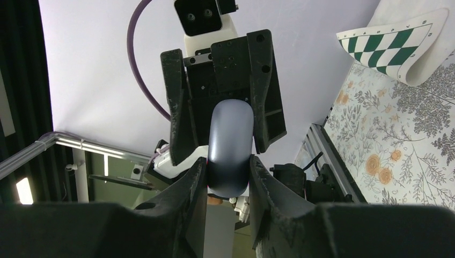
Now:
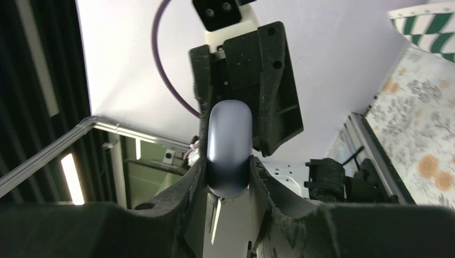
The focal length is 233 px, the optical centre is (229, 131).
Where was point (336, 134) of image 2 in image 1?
[300, 144]
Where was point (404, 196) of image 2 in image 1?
[356, 194]
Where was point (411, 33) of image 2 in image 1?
[355, 51]
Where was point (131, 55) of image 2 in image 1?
[98, 68]
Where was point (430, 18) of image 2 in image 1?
[368, 38]
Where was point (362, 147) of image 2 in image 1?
[321, 152]
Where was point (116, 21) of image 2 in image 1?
[83, 35]
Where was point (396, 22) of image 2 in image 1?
[342, 42]
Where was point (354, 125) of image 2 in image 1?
[314, 134]
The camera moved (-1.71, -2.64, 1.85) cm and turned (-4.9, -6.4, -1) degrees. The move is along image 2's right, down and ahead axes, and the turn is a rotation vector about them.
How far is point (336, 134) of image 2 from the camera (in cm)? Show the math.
Match in image 1: (300, 144)
Lens distortion: small
With the camera's turn undone = (300, 144) rotated by (4.9, 6.4, 1) degrees = (329, 126)
Parallax in y = 126 − 134 = -8 px, too small to triangulate
Depth ≈ 77.5 cm
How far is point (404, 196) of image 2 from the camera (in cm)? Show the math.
Match in image 1: (356, 194)
Lens distortion: small
With the camera's turn undone = (356, 194) rotated by (4.9, 6.4, 1) degrees = (388, 179)
Parallax in y = 179 − 196 = -17 px
Pixels from centre = 179 − 131 = 48 px
Depth = (focal length × move down − pixels from centre × move ahead) / parallax = (233 × (-2.64) − 48 × 1.85) / (-17) = (-615.12 − 88.8) / (-17) = -703.92 / (-17) = 41.4 cm
